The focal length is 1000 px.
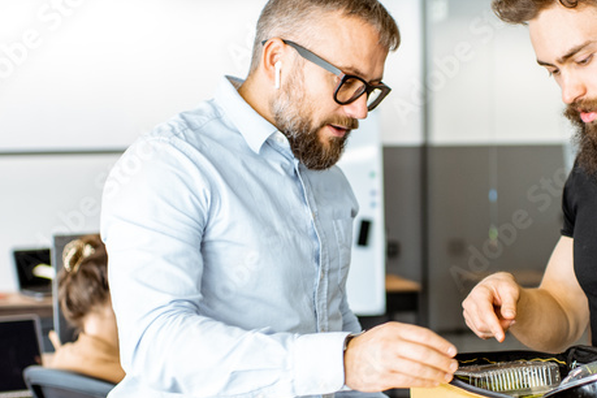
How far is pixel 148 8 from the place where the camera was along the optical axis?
775 centimetres

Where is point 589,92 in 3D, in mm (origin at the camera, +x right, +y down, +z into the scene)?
(503, -184, 1701)

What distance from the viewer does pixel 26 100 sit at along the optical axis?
25.1 ft

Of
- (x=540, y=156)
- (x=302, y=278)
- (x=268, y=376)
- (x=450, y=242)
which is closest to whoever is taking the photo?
(x=268, y=376)

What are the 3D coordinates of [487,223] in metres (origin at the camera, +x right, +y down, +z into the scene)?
(1.18, 0.15, 6.15)

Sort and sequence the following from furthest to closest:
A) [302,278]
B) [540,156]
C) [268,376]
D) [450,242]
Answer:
1. [450,242]
2. [540,156]
3. [302,278]
4. [268,376]

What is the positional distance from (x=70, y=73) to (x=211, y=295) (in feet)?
21.0

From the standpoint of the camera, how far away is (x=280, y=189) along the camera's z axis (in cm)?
169

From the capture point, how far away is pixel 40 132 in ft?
25.1

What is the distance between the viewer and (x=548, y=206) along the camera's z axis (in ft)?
17.3

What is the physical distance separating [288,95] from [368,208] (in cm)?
534

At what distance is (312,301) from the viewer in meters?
1.71

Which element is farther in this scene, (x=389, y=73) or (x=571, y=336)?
(x=389, y=73)

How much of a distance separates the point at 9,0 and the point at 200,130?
21.2ft

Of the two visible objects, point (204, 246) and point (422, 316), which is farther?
point (422, 316)

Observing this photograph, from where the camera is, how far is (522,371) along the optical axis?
1.29m

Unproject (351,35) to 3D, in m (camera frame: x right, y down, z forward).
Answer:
(0.09, -0.27, 1.66)

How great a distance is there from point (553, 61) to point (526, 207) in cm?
388

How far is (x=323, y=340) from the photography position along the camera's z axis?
1.35 metres

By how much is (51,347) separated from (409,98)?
11.0ft

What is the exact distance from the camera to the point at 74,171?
764 centimetres

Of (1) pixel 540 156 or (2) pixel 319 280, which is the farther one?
(1) pixel 540 156

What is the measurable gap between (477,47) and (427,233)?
173cm
